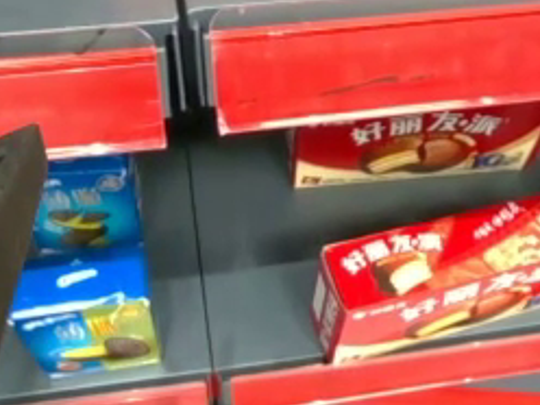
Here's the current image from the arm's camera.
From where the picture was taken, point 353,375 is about 62.7 cm away.
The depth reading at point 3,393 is 58.4 cm.
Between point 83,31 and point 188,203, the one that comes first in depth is point 83,31.
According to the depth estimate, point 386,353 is 62.4 cm from the camera.
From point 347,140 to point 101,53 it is 39.6 cm.
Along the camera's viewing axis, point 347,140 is 65.1 cm out.
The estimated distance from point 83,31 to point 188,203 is 42.9 cm.
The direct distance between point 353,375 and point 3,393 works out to 29.5 cm.
